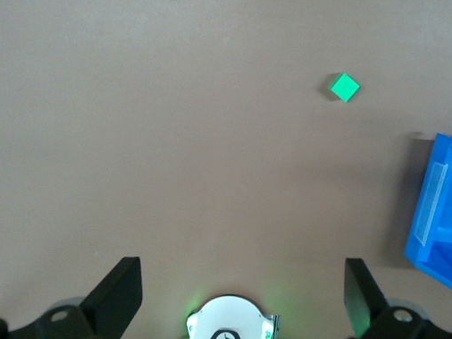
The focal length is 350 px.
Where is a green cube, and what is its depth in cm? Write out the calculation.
Pixel: (344, 88)
Endpoints: (333, 79), (354, 95)
Apparent size = sqrt((354 - 333)^2 + (95 - 79)^2) = 26 px
Actual size: about 4.4 cm
Depth = focal length * actual size / apparent size = 350 * 4.4 / 26 = 59.2 cm
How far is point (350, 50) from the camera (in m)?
0.59
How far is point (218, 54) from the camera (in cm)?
59.1
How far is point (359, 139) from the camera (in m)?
0.62
